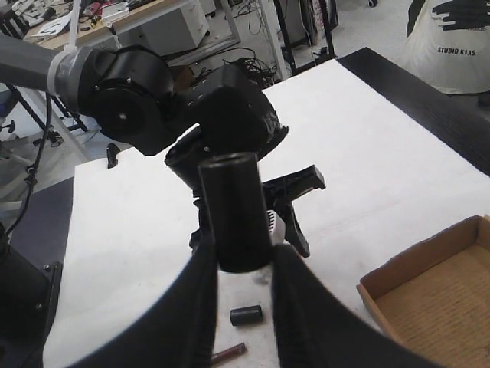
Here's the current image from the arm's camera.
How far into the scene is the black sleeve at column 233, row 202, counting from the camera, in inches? 4.3
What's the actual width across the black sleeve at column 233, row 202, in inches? 0.7
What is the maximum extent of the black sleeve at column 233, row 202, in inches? 1.4
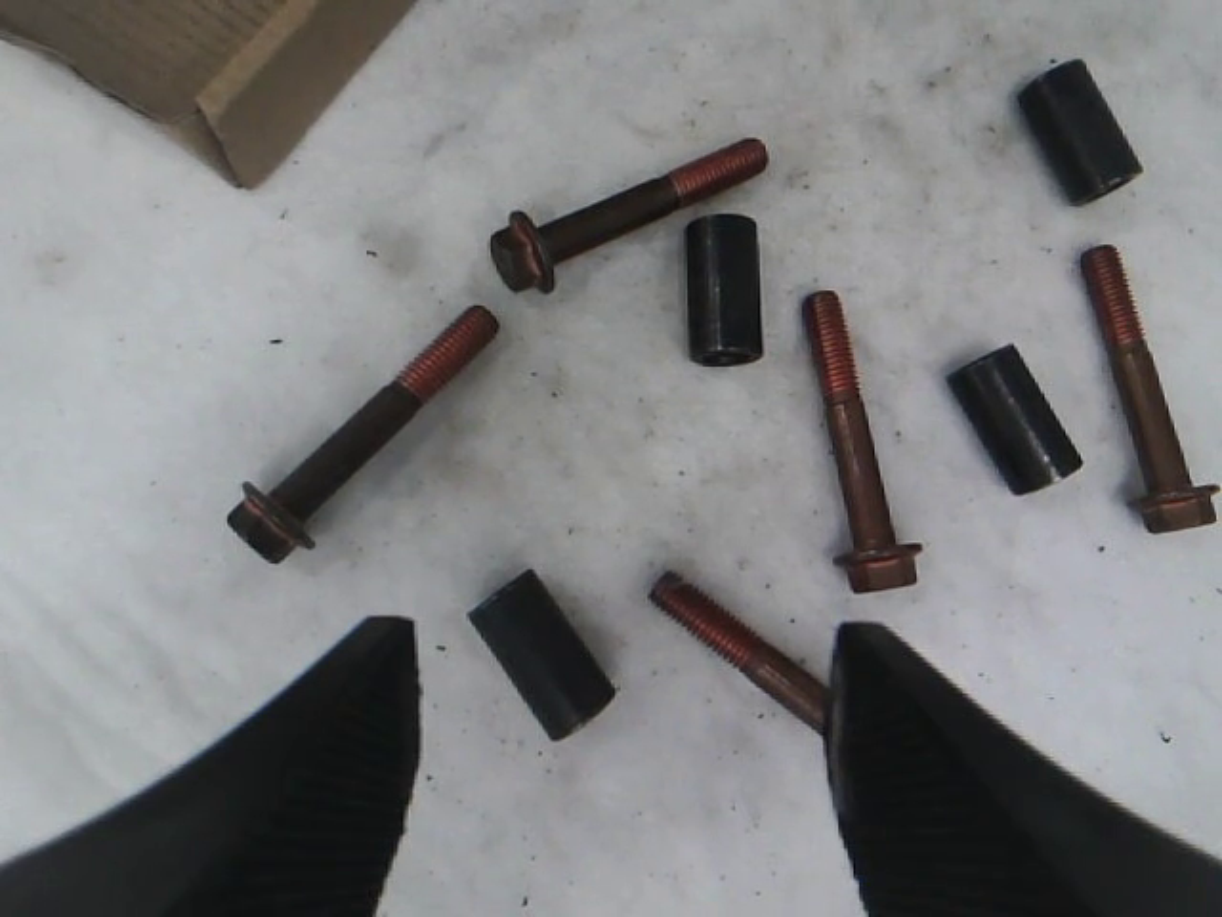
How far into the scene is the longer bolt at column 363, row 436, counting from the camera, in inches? 8.3
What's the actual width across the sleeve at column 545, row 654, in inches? 0.6
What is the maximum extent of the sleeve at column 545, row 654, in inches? 1.3
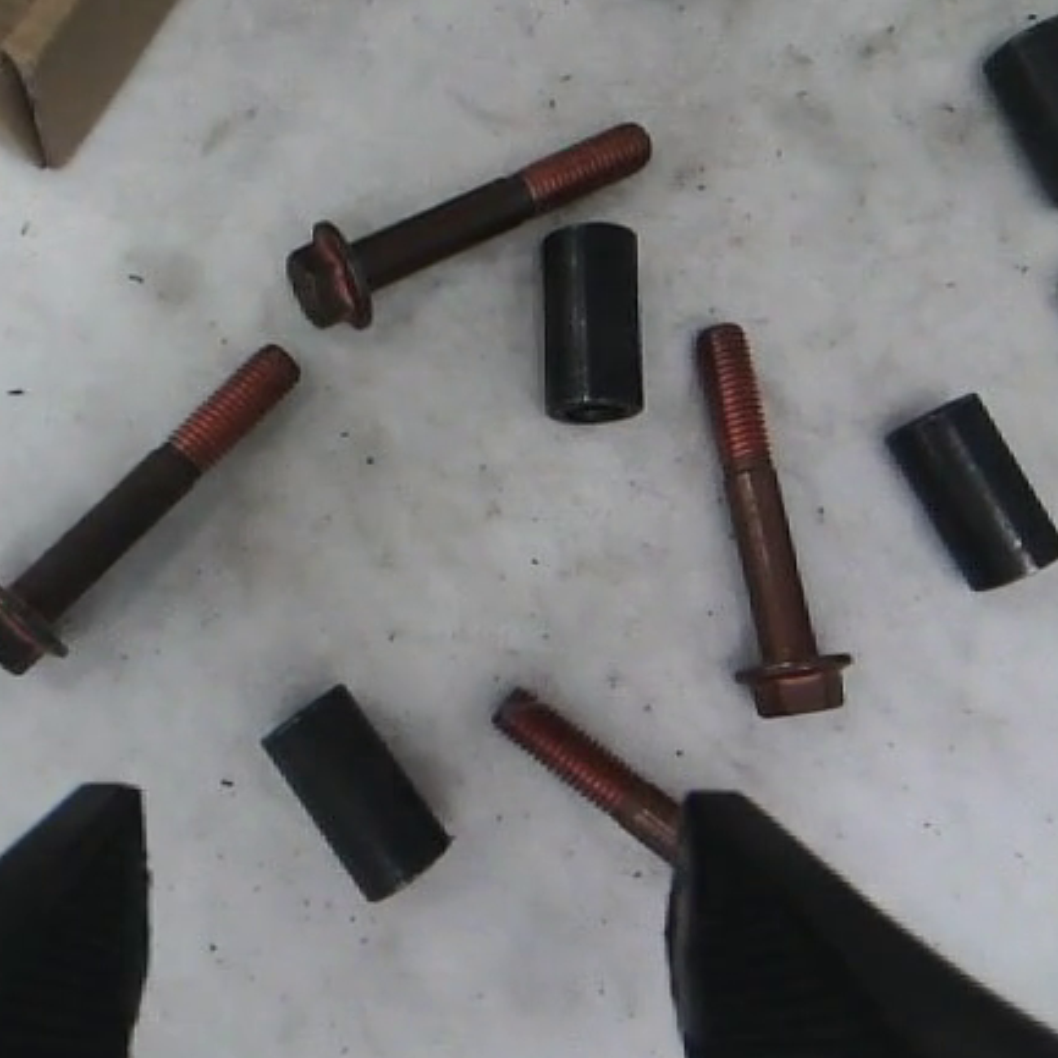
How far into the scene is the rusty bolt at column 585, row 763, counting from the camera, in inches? 8.3
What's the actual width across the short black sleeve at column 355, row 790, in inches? 0.7
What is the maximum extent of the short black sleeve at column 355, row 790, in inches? 1.3
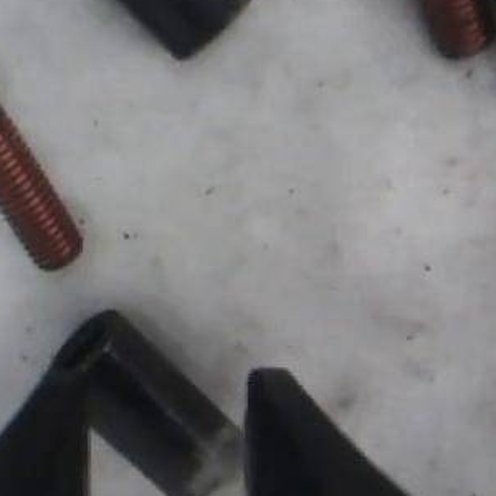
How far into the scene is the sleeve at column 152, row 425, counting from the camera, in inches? 5.4
